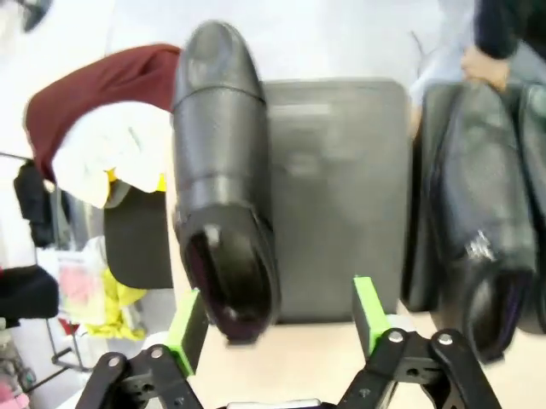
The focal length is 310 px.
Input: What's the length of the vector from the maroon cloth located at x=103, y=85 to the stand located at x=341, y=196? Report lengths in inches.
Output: 22.6 in.
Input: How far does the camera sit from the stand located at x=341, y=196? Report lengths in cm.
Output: 28.5 cm.
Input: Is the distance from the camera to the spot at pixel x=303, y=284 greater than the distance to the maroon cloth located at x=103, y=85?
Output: No.
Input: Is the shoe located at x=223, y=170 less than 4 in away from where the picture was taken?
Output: No.
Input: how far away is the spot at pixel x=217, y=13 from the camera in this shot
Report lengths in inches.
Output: 47.4 in.
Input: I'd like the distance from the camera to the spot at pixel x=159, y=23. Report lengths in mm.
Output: 1250 mm.
